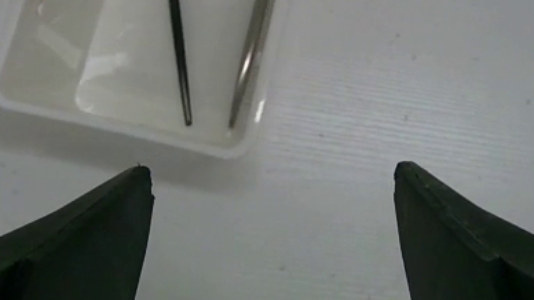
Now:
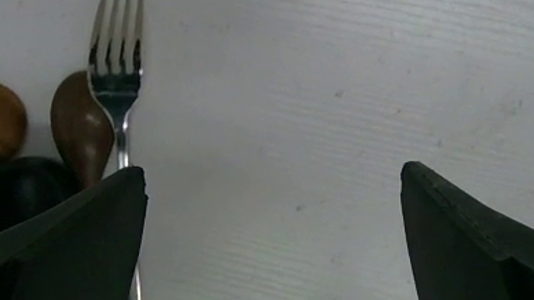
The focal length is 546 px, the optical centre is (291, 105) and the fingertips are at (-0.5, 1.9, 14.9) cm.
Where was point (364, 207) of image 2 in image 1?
out of view
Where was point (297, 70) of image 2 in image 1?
[248, 252]
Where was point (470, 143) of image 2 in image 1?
[393, 296]
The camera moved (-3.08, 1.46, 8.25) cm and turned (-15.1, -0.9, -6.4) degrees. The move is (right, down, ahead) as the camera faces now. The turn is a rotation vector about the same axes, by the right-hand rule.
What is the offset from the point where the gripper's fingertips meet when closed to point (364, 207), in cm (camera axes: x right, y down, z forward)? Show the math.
Same point in image 1: out of view, so can't triangulate
Depth by eye ≈ 28.6 cm
Right of the camera = (x - centre x) · depth / focal length = (364 - 291) · 28.6 / 546 = 3.8 cm
Down from the camera = (y - centre y) · depth / focal length = (207 - 105) · 28.6 / 546 = 5.3 cm
Offset = (right, down, depth) - fingertips = (3.8, 5.3, 28.6) - (-0.5, 1.9, 14.9) = (4.3, 3.4, 13.7) cm
Between the fingers? no
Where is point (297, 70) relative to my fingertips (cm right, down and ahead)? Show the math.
Same point in image 1: (248, 252)
Lens distortion: small
Without the rotation = (248, 252) rotated by (15.1, 0.9, 6.4) degrees = (250, 100)
Shift in x = 250 - 297 = -47 px
Pixels from centre = 250 - 291 = -41 px
Depth = (focal length · move right - pixels from centre · move ahead) / shift = (546 · (-3.08) - (-41) · 8.25) / (-47) = (-1681.68 - (-338.25)) / (-47) = -1343.43 / (-47) = 28.6 cm
Right of the camera = (x - centre x) · depth / focal length = (297 - 291) · 28.6 / 546 = 0.3 cm
Down from the camera = (y - centre y) · depth / focal length = (70 - 105) · 28.6 / 546 = -1.8 cm
Offset = (right, down, depth) - fingertips = (0.3, -1.8, 28.6) - (-0.5, 1.9, 14.9) = (0.8, -3.7, 13.7) cm
Between the fingers? no
